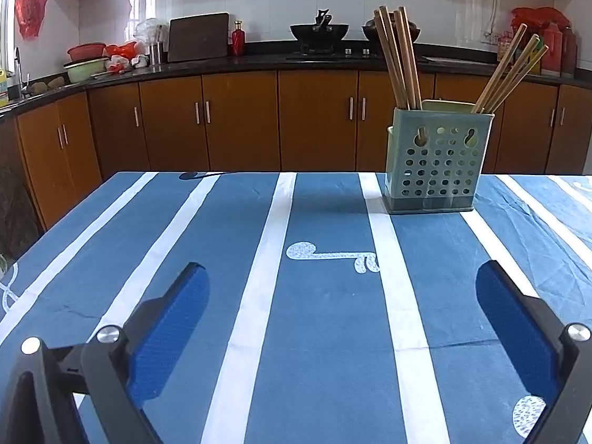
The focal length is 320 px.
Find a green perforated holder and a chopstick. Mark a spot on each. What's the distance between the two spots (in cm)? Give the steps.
Green perforated holder: at (434, 166), depth ≈ 41.9 cm
Chopstick: at (507, 55), depth ≈ 34.3 cm
Gap across the image ≈ 15.9 cm
Depth gap = 41.9 - 34.3 = 7.6 cm
Total distance = √(gap across the image² + depth gap²) = √(15.9² + 7.6²) = 17.6 cm
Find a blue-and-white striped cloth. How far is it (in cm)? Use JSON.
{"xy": [343, 371], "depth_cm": 21.4}
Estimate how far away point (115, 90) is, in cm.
142.0
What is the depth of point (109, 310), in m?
0.235
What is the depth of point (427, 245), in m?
0.374
